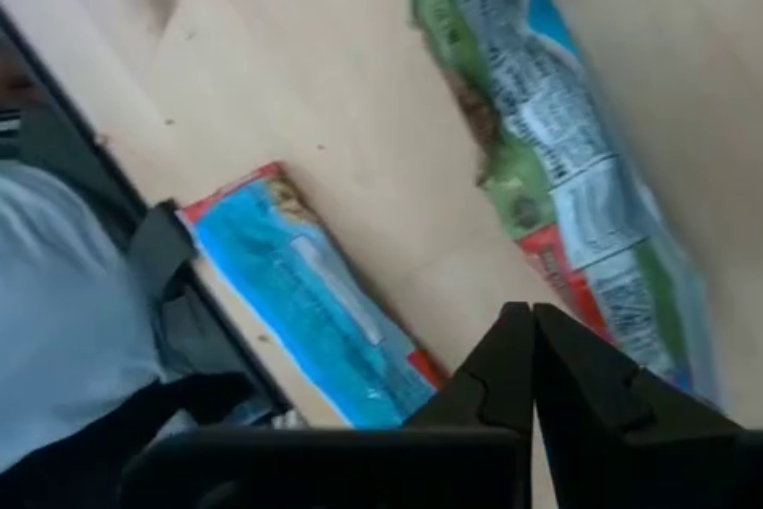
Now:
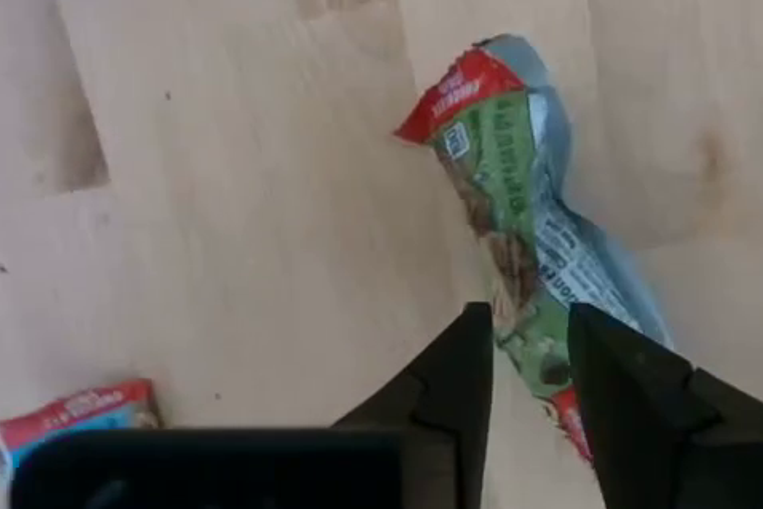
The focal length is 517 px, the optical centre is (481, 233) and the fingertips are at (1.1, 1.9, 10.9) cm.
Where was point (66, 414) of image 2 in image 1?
[222, 193]
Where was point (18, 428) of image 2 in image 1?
[194, 210]
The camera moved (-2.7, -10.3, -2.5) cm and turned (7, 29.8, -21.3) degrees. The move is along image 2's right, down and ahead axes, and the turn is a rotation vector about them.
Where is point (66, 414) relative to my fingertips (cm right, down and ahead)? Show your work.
Same point in image 1: (222, 193)
Lens distortion: small
With the camera's turn undone = (222, 193) rotated by (-7, -29.8, 21.3) degrees = (-226, 41)
Parallax in y = 41 - 414 = -373 px
Pixels from centre = 41 - 233 = -192 px
Depth = (focal length * move down - pixels from centre * move ahead) / parallax = (517 * (-10.3) - (-192) * (-2.5)) / (-373) = (-5325.1 - 480) / (-373) = -5805.1 / (-373) = 15.6 cm
Right of the camera ≈ -12.7 cm
Down from the camera ≈ 5.5 cm
From the fingertips = (right, down, depth) - fingertips = (-12.7, 5.5, 15.6) - (1.1, 1.9, 10.9) = (-13.8, 3.6, 4.7) cm
Is that point where the fingertips would close? no
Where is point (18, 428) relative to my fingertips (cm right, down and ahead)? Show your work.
Same point in image 1: (194, 210)
Lens distortion: small
With the camera's turn undone = (194, 210) rotated by (-7, -29.8, 21.3) degrees = (-307, 40)
Parallax in y = 40 - 428 = -388 px
Pixels from centre = 40 - 233 = -193 px
Depth = (focal length * move down - pixels from centre * move ahead) / parallax = (517 * (-10.3) - (-193) * (-2.5)) / (-388) = (-5325.1 - 482.5) / (-388) = -5807.6 / (-388) = 15.0 cm
Right of the camera ≈ -13.6 cm
Down from the camera ≈ 5.7 cm
From the fingertips = (right, down, depth) - fingertips = (-13.6, 5.7, 15.0) - (1.1, 1.9, 10.9) = (-14.7, 3.8, 4.1) cm
Is that point where the fingertips would close? no
